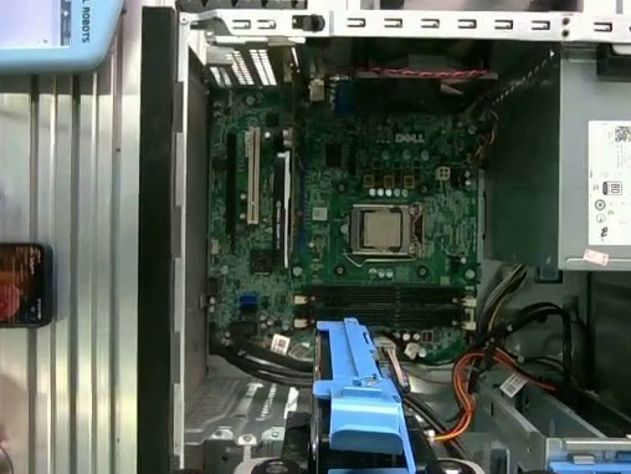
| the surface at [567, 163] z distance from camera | 30.3 cm |
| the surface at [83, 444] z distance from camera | 47.0 cm |
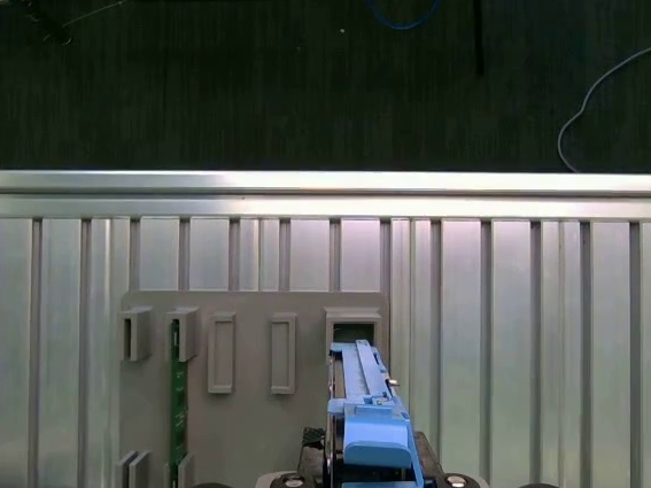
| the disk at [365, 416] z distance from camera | 12.6 cm |
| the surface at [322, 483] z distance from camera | 10.9 cm |
